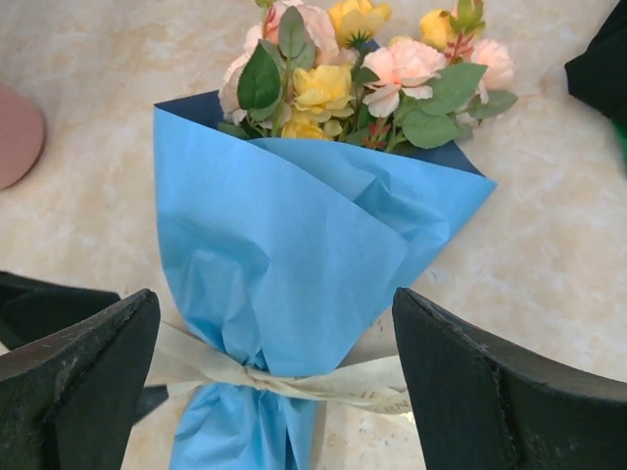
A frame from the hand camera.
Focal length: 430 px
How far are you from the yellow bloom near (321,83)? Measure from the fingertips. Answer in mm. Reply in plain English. Straight-line range from the fingertips to the yellow bloom near (321,83): 241 millimetres.
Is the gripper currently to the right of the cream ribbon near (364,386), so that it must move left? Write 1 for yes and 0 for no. 0
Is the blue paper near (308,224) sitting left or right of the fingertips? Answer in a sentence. To bring the tool in line with the blue paper near (308,224), nudge it right.
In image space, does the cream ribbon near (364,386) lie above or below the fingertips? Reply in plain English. The cream ribbon near (364,386) appears below the fingertips in the image.
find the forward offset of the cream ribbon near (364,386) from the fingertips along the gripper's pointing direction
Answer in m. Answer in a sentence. Counting only the direction the gripper points, the cream ribbon near (364,386) is ahead of the jaw tips by 0.041 metres.
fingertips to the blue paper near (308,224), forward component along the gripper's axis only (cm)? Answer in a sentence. In the pointing direction, the distance still to close between the jaws and the blue paper near (308,224) is 11.7 centimetres.
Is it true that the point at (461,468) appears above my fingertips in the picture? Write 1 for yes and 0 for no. 0.
